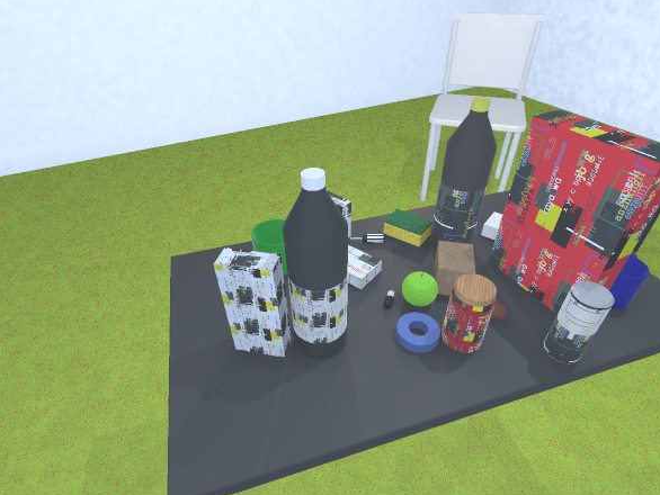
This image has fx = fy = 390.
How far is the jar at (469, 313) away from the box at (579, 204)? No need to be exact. 241 millimetres.
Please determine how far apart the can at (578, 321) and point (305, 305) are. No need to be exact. 389 millimetres.
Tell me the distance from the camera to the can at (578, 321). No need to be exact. 561 millimetres.
